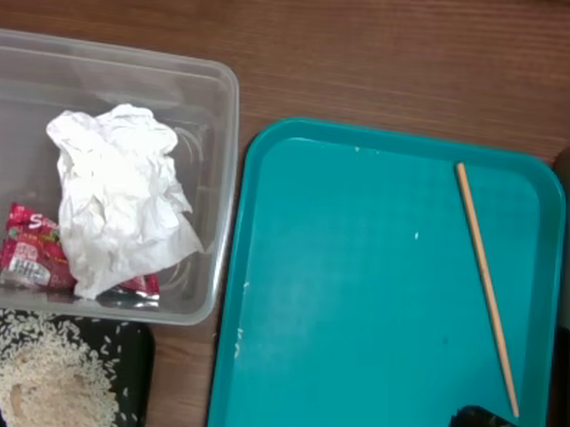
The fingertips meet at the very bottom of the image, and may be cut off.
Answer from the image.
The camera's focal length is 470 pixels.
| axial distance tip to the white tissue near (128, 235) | 27.4 cm |
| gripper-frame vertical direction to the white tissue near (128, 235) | down |
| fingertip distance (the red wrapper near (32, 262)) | 32.4 cm |
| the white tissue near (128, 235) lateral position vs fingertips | 8.1 cm left |
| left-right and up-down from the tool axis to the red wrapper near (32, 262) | 15.9 cm left; 9.5 cm down |
